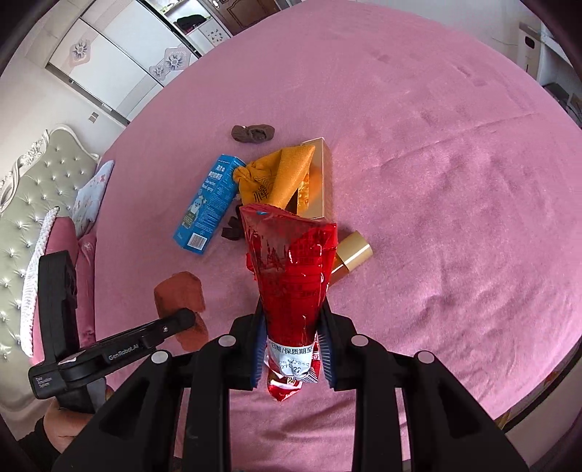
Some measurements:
- Does pixel <309, 260> or pixel <114, 154> sit farther from the camera?
= pixel <114, 154>
- Does pixel <101, 279> or pixel <318, 177> sit farther from the camera?
= pixel <101, 279>
- Does pixel <354, 114> or pixel <262, 275> sit farther from the camera?
= pixel <354, 114>
- For this image, determine the depth of pixel <268, 122>. Give it in cm. Round it.
= 40
- Say how far pixel <114, 154> is from pixel <262, 275>. Give it in cm. Round it.
= 166
